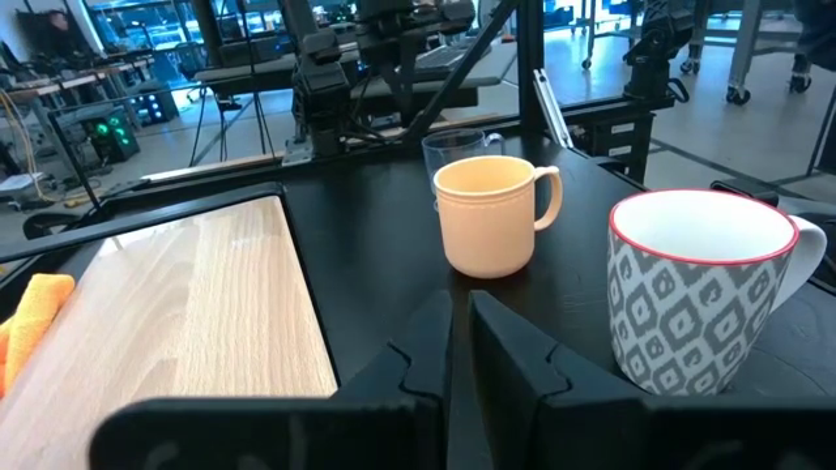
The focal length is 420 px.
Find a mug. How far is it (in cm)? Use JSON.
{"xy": [491, 214], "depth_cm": 34.0}
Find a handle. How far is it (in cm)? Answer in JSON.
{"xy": [550, 171], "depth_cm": 36.9}
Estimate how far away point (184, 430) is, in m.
0.04
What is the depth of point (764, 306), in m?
0.21
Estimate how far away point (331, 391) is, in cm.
24.3
